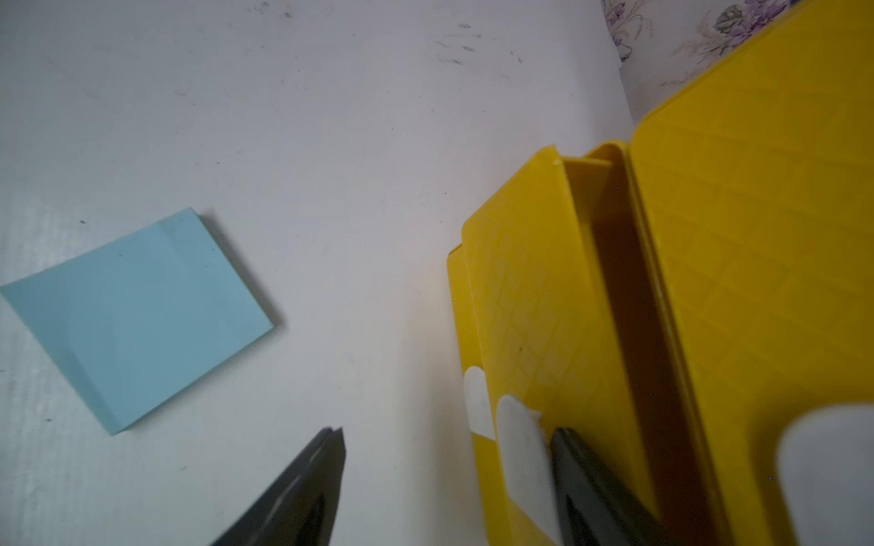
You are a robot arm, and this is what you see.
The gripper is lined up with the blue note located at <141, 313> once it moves 15.2 cm to the left and 0.1 cm up.
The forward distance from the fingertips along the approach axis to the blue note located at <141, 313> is 6.6 cm.
